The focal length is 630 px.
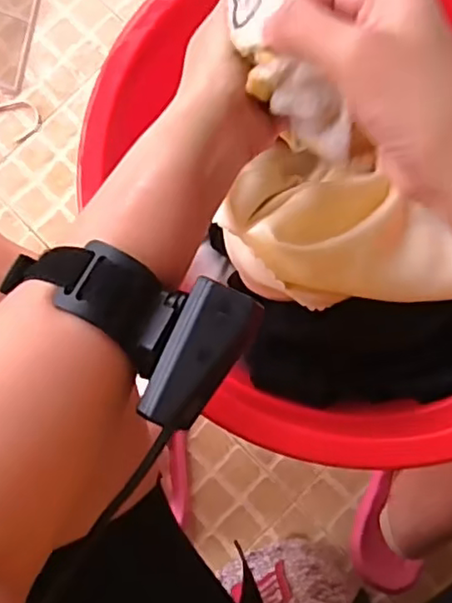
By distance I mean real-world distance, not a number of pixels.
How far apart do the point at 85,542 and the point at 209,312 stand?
23.8 centimetres

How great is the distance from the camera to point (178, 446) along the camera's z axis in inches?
31.26

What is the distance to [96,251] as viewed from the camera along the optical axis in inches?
11.20

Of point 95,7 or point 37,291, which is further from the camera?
point 95,7

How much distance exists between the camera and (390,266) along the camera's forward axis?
1.345 ft

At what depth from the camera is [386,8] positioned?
0.848ft

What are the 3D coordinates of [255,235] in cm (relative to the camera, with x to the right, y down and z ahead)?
(1.9, -4.4, 40.5)

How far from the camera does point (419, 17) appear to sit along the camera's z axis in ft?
0.822

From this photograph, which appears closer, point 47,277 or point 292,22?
point 292,22

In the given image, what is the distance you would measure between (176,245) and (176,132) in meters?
0.058

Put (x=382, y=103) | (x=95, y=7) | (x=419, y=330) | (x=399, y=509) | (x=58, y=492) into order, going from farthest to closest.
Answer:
(x=95, y=7)
(x=399, y=509)
(x=419, y=330)
(x=58, y=492)
(x=382, y=103)

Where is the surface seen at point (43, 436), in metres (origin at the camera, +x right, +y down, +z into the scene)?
(-0.076, 0.055, 0.259)

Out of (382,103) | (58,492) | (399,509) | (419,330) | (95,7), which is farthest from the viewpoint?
(95,7)

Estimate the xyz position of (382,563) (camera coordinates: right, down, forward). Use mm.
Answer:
(174, 293, 736)

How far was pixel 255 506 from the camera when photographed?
2.734 ft

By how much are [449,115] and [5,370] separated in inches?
8.21

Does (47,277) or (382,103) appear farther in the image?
(47,277)

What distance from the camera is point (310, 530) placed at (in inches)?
32.55

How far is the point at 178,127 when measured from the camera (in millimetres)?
312

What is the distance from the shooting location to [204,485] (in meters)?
0.836

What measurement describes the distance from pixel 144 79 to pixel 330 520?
615 mm

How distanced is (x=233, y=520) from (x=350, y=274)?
1.729 feet

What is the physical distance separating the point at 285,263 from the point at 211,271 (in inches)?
4.04
